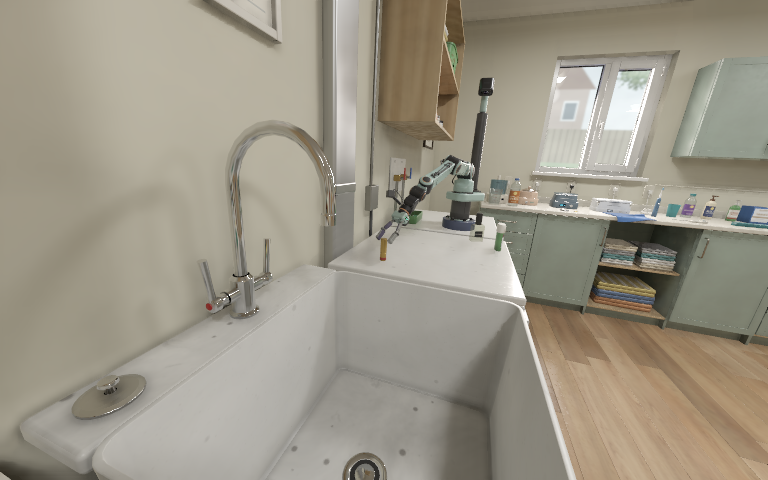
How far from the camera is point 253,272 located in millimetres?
632

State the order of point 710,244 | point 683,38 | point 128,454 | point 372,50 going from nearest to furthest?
point 128,454 < point 372,50 < point 710,244 < point 683,38

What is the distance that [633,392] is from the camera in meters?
1.531

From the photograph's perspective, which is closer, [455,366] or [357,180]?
[455,366]

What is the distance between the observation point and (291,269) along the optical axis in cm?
77.0

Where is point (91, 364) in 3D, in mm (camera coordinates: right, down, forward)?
(-395, 168, 370)

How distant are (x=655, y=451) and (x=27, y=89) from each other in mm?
2127

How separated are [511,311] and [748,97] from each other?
2.821 meters

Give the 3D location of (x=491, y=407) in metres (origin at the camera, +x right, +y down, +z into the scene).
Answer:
(0.273, 0.426, 0.695)

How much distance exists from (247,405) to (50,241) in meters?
0.370

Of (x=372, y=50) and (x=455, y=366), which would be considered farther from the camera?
(x=372, y=50)

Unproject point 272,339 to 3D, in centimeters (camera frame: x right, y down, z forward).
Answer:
(-22.0, 19.6, 54.0)

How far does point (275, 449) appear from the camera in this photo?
576 millimetres

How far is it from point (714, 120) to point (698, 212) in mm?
760

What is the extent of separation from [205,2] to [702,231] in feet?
9.758

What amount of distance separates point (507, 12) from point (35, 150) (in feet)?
10.139

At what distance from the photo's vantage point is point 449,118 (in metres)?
1.993

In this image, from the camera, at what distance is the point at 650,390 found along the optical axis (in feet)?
5.091

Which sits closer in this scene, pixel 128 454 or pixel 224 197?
pixel 128 454

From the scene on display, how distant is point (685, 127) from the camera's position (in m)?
2.164

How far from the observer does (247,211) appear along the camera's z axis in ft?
1.937

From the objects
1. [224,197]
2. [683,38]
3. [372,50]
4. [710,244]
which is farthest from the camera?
[683,38]

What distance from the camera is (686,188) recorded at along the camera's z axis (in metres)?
2.310
